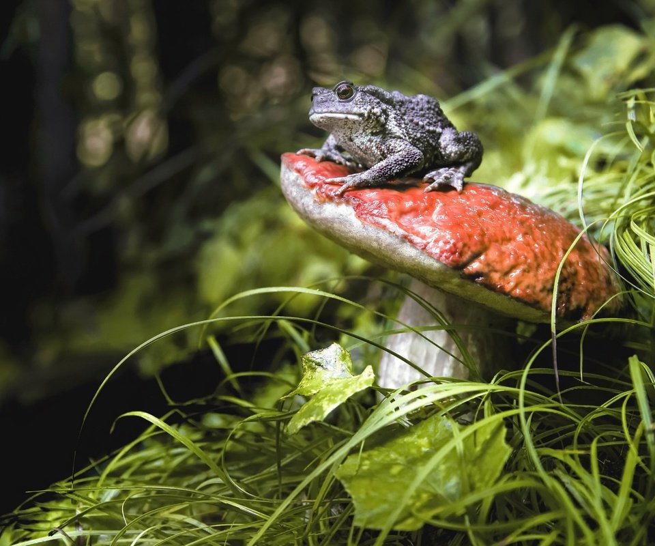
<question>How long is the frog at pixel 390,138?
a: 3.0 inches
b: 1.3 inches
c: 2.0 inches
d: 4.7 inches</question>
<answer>a</answer>
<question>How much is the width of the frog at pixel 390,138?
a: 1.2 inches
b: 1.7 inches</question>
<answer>b</answer>
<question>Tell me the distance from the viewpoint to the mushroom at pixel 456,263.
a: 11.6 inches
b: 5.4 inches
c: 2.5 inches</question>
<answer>a</answer>
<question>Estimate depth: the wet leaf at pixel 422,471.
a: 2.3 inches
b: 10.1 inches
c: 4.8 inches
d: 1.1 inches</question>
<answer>b</answer>
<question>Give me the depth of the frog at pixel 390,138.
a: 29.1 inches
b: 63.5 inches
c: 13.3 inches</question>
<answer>c</answer>
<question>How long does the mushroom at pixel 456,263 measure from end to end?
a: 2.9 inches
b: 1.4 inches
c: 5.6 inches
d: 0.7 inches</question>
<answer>c</answer>
